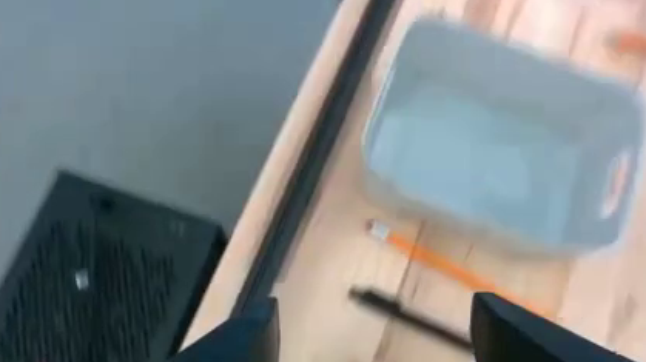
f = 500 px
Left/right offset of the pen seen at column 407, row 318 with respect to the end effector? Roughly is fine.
Right 5 centimeters
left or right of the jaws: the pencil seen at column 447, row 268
Right
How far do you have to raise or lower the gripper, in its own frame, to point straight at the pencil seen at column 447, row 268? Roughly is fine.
Down 12 centimeters
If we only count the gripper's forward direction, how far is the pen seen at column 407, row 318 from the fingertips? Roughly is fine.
About 26 centimeters
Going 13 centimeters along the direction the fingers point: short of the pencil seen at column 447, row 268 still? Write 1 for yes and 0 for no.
1
